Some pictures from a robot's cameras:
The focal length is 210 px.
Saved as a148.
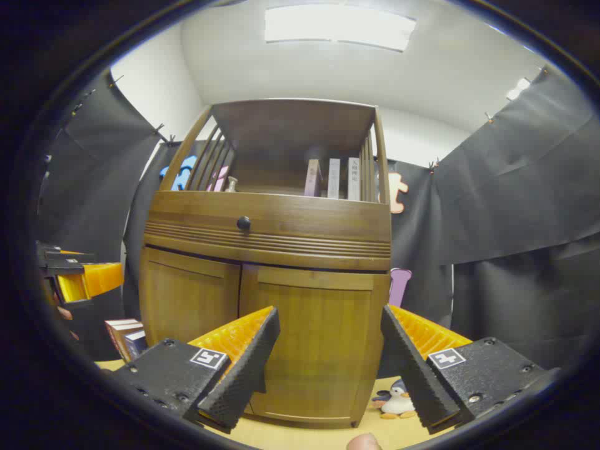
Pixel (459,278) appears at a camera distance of 67 centimetres.
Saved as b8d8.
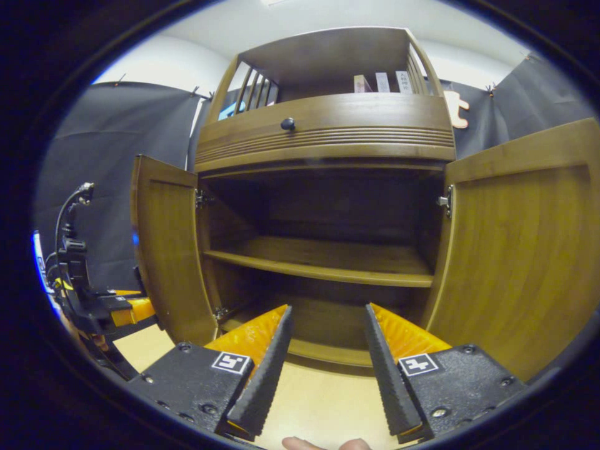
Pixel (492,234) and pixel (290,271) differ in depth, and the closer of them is pixel (492,234).
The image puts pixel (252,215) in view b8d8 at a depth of 71 centimetres.
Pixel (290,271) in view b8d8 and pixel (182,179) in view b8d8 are 35 centimetres apart.
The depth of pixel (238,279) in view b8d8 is 64 centimetres.
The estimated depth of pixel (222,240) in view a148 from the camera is 35 centimetres.
